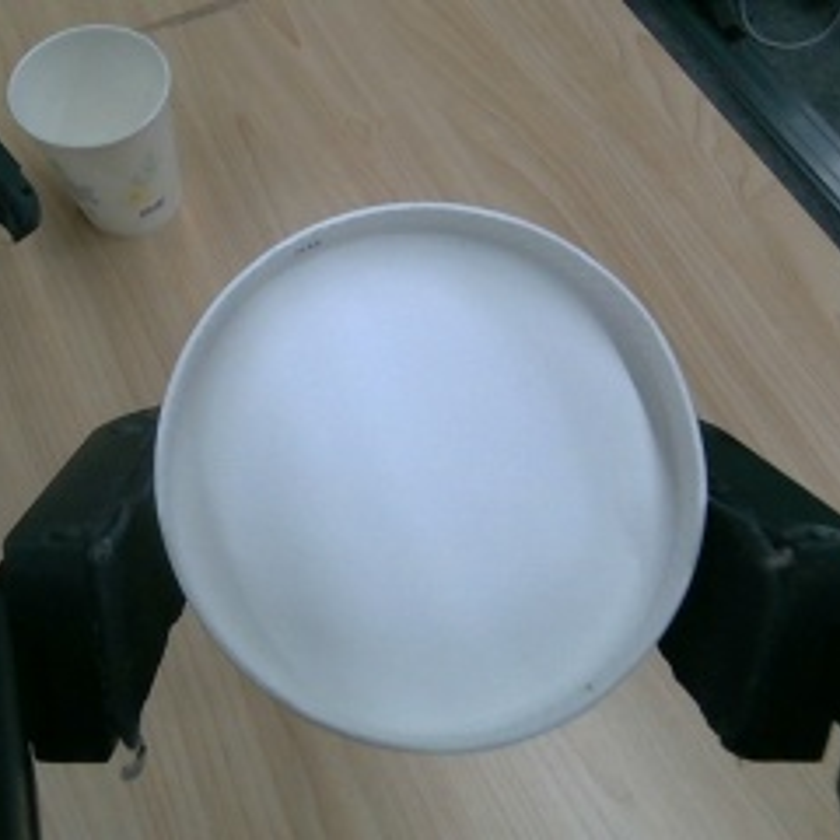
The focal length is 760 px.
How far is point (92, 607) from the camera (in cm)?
6.8
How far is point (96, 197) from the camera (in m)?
0.365
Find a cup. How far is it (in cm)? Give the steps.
Position in the image: (89, 78)
Opposite edges: (58, 165), (169, 85)
Size in pixels = √((169 − 58)² + (165 − 85)²) = 137 px
Actual size ≈ 6.4 cm
Depth = focal length × actual size / size in pixels = 760 × 6.4 / 137 = 35.5 cm
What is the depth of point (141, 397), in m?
0.368
